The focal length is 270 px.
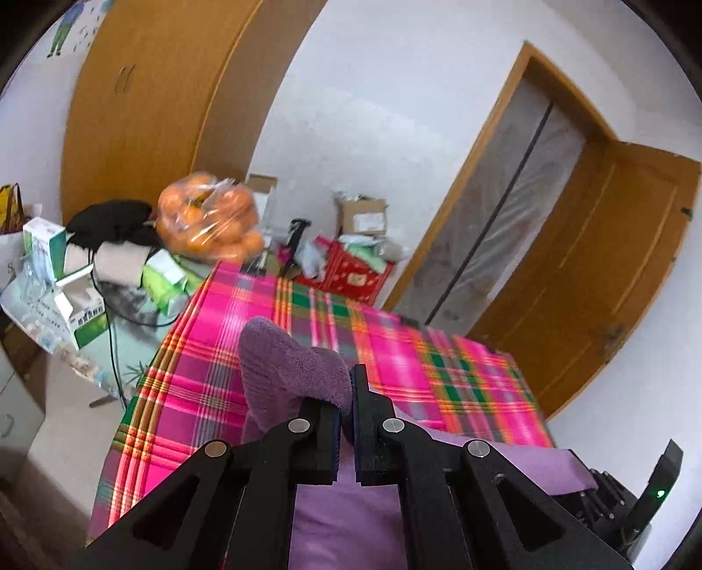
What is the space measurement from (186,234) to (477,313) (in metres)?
1.953

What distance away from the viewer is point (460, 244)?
5.339 feet

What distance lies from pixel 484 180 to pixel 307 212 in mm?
1074

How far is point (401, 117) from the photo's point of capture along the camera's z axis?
39.97 inches

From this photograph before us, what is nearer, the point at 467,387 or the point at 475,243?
the point at 467,387

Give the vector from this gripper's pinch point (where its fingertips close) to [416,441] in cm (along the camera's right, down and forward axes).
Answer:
(2.0, 0.6, -6.0)

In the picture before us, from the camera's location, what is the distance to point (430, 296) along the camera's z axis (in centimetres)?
183.8

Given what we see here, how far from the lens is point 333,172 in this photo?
1.183 metres

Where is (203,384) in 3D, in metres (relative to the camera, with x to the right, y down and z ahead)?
(-0.168, 0.096, 0.270)

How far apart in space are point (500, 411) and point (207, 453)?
54.8cm

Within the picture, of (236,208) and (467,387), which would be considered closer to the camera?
(467,387)

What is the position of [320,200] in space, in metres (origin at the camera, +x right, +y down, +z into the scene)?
(-0.140, -0.493, 1.258)

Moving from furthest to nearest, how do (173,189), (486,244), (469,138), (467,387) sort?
(486,244) → (469,138) → (173,189) → (467,387)

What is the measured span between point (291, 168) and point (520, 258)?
1.606m

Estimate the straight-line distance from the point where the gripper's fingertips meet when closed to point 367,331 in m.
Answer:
0.355

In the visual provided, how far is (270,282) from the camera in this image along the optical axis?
0.479m

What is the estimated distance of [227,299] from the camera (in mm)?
399

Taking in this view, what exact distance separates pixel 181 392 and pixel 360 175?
1.196 meters

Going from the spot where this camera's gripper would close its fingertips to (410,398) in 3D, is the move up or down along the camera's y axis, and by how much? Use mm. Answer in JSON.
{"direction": "down", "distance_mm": 116}

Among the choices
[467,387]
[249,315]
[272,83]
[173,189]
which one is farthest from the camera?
[272,83]

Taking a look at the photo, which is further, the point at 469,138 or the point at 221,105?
the point at 469,138

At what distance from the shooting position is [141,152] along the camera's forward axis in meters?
0.581

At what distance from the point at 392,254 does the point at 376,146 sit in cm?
51.9

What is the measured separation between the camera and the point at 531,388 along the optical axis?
1136mm

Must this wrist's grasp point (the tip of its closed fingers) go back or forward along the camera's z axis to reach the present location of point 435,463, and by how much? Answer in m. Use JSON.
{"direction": "back", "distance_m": 0.070}

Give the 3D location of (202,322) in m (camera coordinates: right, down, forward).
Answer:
(-0.207, 0.030, 0.339)

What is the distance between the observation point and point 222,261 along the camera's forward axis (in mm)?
470
